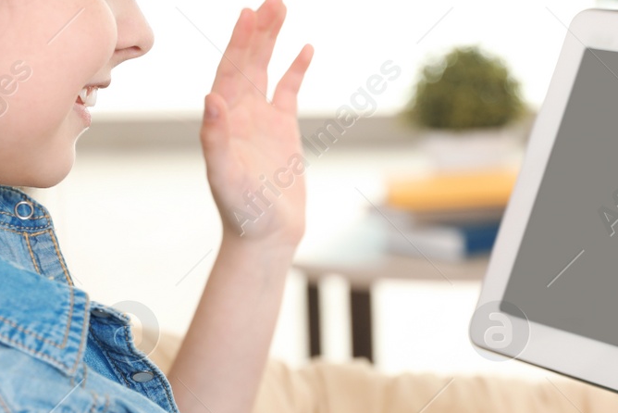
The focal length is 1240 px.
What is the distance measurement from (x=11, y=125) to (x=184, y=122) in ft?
17.3

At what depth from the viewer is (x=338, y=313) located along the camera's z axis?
4205mm

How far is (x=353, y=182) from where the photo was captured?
5102mm

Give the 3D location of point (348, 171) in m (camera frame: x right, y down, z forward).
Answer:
(0.17, -0.15, 5.35)

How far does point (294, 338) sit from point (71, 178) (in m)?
2.10

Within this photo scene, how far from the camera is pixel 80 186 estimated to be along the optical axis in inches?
205

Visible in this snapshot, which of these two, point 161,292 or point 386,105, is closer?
point 161,292

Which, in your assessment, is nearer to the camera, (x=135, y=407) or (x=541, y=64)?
(x=135, y=407)

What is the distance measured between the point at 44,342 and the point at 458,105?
1.37m

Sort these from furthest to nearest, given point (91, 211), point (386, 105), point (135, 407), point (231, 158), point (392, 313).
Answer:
1. point (386, 105)
2. point (91, 211)
3. point (392, 313)
4. point (231, 158)
5. point (135, 407)

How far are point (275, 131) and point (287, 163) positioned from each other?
0.03m

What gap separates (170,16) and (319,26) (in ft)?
2.14

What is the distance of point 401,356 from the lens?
3.19 m

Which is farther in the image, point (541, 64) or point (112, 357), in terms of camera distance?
point (541, 64)

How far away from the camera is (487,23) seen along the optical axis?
5355 mm

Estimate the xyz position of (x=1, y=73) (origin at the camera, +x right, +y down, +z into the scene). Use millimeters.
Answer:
(-194, -84, 779)

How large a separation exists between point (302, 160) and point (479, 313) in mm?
237

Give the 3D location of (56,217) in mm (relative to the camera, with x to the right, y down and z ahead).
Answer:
(-932, 38, 4597)

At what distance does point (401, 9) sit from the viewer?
17.6ft

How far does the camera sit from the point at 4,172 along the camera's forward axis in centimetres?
84

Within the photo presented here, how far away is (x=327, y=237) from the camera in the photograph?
2165 millimetres

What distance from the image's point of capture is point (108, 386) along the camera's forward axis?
30.9 inches

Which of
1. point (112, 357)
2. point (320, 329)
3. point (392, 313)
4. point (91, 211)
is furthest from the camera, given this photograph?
point (91, 211)
